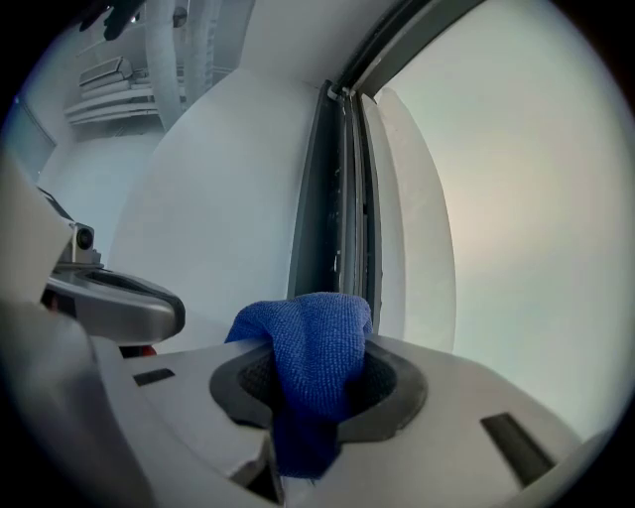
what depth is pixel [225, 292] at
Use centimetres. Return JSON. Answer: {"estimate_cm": 16.1}
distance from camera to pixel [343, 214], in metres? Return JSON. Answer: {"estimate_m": 0.153}
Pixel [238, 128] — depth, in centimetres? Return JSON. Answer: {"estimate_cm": 19.4}
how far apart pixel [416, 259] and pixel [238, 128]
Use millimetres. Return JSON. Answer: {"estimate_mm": 336}
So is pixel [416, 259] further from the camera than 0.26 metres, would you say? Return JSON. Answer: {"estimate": false}
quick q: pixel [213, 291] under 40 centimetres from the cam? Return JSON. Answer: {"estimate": true}
